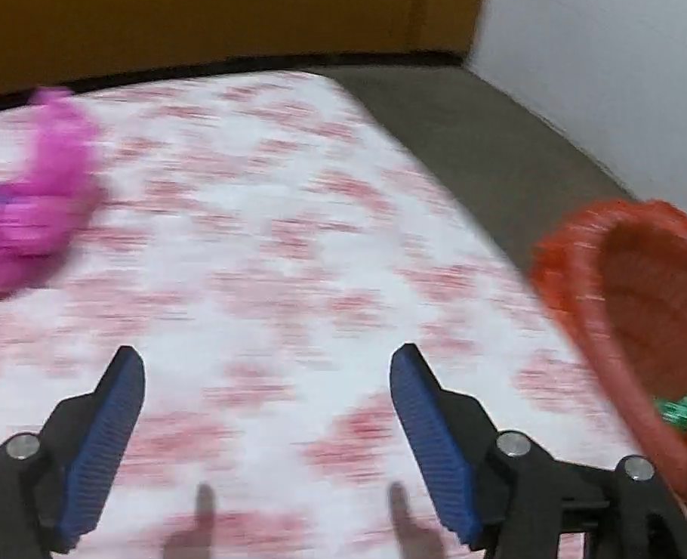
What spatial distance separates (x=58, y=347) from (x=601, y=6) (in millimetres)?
1828

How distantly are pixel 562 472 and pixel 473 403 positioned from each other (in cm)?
2.7

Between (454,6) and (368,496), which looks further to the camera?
(454,6)

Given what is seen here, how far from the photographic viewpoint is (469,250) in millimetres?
282

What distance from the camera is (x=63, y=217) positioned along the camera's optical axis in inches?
8.37

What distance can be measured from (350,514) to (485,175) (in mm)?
1302

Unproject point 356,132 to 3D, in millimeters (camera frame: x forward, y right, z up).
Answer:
(363, 13, 118)

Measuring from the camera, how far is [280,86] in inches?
16.08

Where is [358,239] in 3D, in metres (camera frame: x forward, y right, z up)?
(0.273, 0.009, 0.024)

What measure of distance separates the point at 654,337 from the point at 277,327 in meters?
0.414

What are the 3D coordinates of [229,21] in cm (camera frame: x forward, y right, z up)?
(140.0, -37.2, 89.6)

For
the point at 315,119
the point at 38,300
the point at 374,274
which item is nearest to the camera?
the point at 38,300

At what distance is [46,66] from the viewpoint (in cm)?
119.6

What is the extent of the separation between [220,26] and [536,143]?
1208 mm

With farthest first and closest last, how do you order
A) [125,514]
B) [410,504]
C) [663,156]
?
[663,156], [410,504], [125,514]

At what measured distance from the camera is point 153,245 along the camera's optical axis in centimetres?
24.2

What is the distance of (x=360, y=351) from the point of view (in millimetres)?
217

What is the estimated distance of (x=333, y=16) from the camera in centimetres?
155.1

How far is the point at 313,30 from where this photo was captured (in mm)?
1564

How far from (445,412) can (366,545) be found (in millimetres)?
94

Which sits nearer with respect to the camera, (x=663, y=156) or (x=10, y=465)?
(x=10, y=465)

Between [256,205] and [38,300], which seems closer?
[38,300]

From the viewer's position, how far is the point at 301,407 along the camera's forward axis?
0.629 ft
